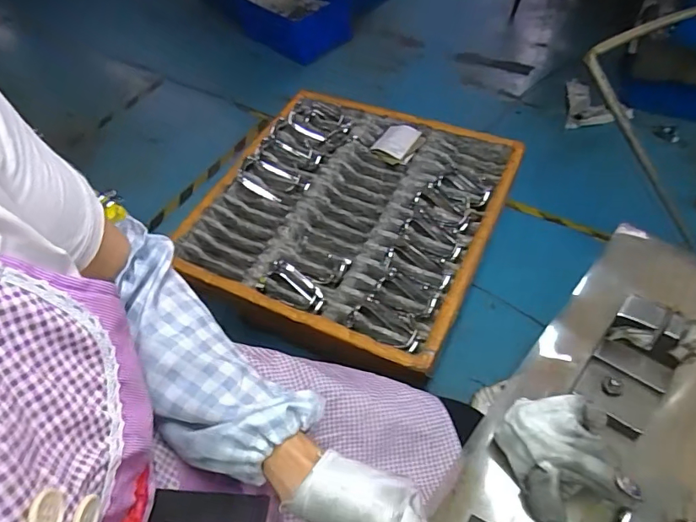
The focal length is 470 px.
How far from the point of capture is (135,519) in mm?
285

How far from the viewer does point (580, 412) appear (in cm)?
35.9

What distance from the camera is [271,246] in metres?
0.89

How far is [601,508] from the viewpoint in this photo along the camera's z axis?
370 millimetres

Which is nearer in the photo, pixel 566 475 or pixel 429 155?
pixel 566 475

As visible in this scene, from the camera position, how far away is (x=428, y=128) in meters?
1.04

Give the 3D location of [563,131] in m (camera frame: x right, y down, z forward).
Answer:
(0.878, -0.528, 1.897)

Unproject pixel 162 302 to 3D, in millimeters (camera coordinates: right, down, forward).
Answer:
(-150, 33, 386)

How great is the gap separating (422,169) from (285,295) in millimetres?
394

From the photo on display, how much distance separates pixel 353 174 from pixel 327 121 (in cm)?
18.4

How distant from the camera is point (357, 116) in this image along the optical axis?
3.612 ft

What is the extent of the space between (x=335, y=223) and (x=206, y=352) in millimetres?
599

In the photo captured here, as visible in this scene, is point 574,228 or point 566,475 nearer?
point 566,475

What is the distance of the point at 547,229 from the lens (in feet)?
5.01

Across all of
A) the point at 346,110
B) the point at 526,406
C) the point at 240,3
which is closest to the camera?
the point at 526,406

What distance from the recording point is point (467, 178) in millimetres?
979

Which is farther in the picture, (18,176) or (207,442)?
(207,442)

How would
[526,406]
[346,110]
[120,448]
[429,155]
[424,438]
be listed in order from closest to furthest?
[120,448] < [526,406] < [424,438] < [429,155] < [346,110]

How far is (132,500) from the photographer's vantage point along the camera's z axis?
28.0 centimetres

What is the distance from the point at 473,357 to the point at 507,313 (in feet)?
0.58

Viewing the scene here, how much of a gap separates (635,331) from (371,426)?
296 millimetres

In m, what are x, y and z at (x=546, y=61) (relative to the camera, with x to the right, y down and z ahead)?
(0.970, -0.978, 2.287)

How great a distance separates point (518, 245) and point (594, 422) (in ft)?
3.93
